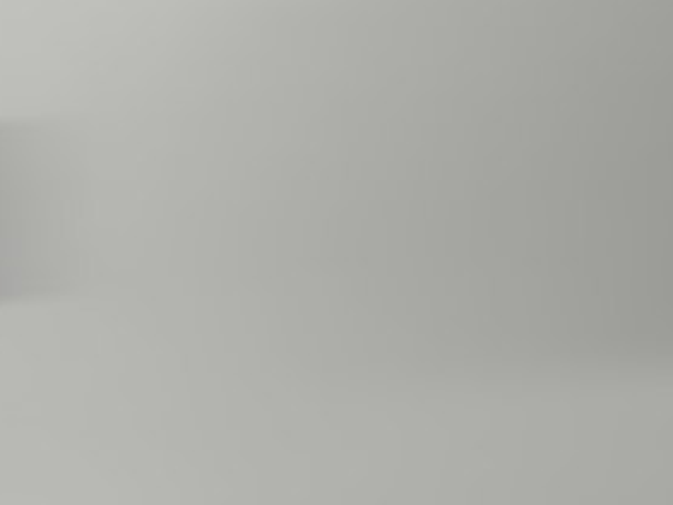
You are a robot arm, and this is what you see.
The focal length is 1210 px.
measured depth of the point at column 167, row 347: 15 inches
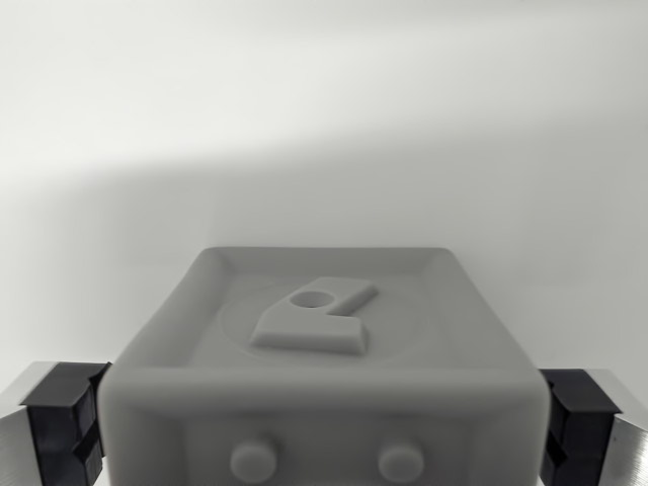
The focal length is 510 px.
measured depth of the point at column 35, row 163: 4 inches
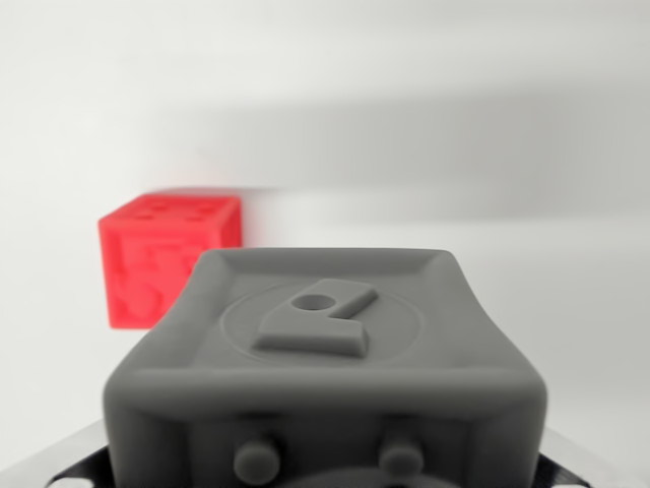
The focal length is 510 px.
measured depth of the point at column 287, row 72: 10 inches
